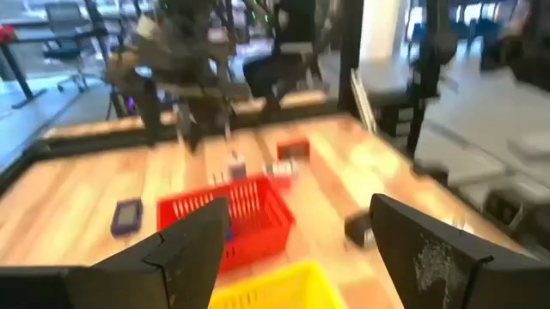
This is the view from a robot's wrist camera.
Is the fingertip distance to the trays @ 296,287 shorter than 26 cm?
yes

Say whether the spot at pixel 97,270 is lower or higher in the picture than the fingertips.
lower

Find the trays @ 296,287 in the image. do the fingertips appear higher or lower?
higher

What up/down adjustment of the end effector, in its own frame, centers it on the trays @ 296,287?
down by 15.9 cm

